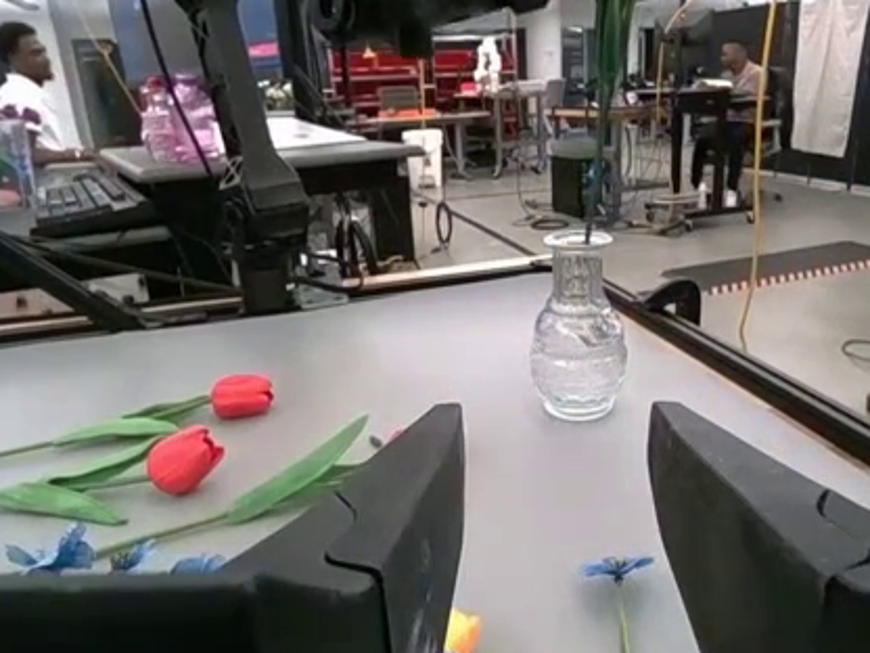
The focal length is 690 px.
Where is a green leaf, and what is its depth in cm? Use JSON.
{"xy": [306, 471], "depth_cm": 42.1}
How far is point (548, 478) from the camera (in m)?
0.435
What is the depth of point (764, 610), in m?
0.070
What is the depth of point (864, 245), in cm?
460.2
